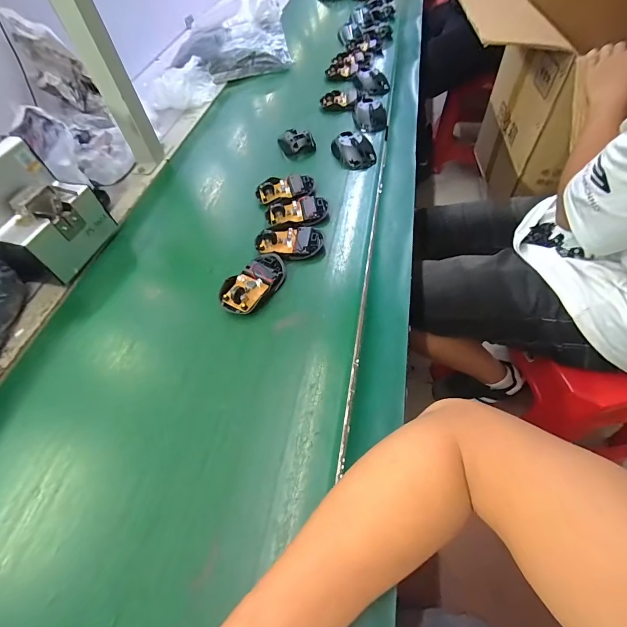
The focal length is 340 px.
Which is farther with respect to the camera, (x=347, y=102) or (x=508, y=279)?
(x=347, y=102)

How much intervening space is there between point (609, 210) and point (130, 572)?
83.6cm

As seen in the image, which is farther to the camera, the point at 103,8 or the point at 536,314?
the point at 103,8

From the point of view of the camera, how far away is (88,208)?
1.606 feet

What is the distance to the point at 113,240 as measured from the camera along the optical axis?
1.758ft

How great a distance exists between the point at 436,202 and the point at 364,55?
3.221 feet

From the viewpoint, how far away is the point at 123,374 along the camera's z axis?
1.775 feet

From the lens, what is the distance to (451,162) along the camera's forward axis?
1.86 m

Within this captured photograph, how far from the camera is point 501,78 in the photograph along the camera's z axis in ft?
3.21

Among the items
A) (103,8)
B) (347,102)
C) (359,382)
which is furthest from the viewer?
(103,8)

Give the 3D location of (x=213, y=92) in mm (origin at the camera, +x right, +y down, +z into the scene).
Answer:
(-232, -514, 803)

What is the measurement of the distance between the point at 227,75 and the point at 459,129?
171.4 centimetres

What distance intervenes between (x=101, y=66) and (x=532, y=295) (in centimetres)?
76.3

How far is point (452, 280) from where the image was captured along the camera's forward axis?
0.61 meters

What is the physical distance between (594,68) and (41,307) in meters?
1.00

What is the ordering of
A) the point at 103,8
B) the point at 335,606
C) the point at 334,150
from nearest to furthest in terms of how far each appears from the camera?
the point at 335,606 → the point at 334,150 → the point at 103,8

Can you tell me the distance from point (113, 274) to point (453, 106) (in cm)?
188.6

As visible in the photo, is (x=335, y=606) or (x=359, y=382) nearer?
(x=335, y=606)

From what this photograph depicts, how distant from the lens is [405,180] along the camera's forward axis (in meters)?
0.55

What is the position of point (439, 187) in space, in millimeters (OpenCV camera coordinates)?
(646, -646, 1769)

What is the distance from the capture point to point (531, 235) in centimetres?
65.9

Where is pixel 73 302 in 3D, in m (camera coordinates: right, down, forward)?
(-0.331, -0.015, 0.475)

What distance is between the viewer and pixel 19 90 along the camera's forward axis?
641 mm
